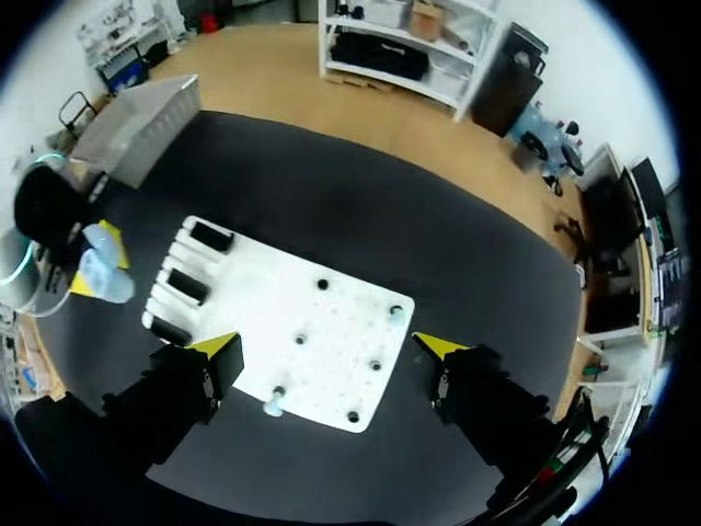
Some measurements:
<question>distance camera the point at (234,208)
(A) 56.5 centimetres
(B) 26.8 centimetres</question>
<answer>(B)</answer>
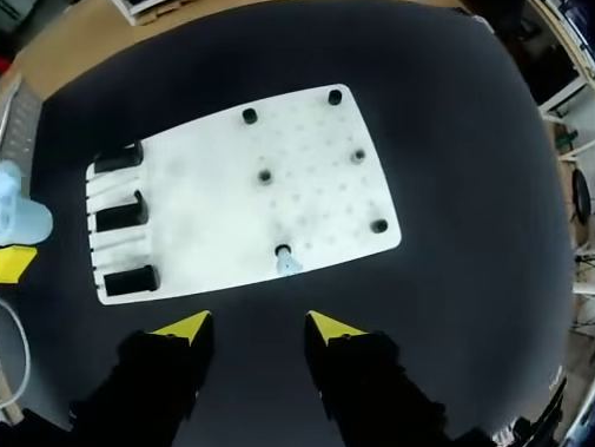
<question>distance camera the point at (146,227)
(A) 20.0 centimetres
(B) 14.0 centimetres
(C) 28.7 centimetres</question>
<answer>(A)</answer>
